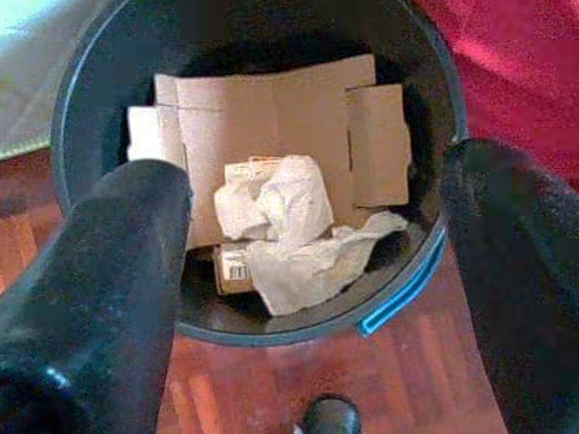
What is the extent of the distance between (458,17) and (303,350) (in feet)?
1.31

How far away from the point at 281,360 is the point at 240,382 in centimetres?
5.4

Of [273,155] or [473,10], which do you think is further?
[273,155]

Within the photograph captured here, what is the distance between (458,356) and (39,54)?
0.51 metres

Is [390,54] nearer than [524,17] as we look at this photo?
No

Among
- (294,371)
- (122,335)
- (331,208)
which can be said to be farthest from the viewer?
(294,371)

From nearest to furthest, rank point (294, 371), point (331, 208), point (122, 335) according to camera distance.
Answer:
point (122, 335), point (331, 208), point (294, 371)

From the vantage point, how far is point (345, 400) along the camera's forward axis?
0.61 meters

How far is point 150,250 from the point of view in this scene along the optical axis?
0.07 meters

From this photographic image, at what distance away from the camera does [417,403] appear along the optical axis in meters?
0.61

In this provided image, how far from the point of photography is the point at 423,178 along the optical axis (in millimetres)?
453

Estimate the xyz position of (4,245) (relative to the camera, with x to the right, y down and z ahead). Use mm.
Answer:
(-348, 36, 693)

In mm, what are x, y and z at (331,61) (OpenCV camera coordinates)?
(39, -142, 512)

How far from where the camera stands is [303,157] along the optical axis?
20.12 inches

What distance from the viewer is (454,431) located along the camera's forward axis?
60.3cm

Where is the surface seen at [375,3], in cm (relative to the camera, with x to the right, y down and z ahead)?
(6.4, -15.9, 41.5)

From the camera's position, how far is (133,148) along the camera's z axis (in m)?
0.49

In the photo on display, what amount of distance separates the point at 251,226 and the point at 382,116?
5.89 inches

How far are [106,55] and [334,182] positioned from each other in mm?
212

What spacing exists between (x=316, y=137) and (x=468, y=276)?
0.43 meters

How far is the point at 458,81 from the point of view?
0.39 metres

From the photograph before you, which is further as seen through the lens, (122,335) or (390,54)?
(390,54)

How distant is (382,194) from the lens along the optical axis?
0.47m
